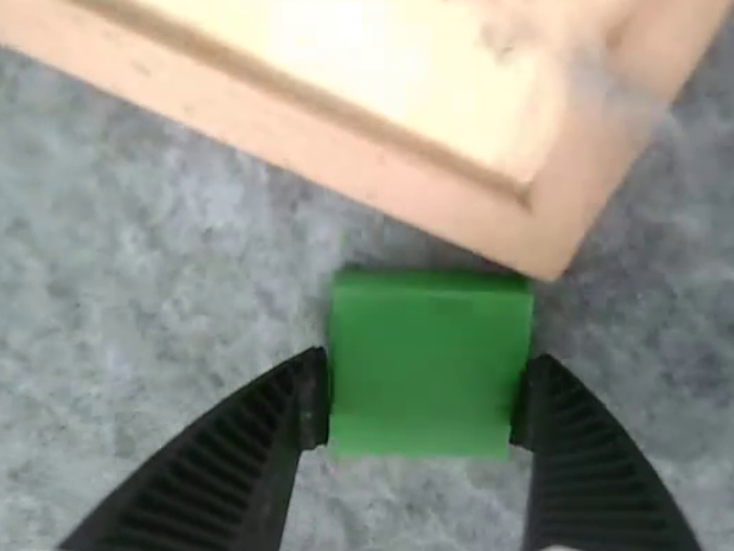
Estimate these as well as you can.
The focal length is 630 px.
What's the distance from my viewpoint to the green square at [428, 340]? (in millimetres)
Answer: roughly 113 millimetres
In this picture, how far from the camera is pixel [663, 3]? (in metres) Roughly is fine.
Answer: roughly 0.09 metres
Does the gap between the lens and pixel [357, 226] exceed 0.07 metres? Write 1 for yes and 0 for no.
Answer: 1
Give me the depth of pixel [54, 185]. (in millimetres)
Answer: roughly 111 millimetres
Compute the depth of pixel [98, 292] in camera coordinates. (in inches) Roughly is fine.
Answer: roughly 5 inches
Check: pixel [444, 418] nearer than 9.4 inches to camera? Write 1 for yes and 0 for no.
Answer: 1
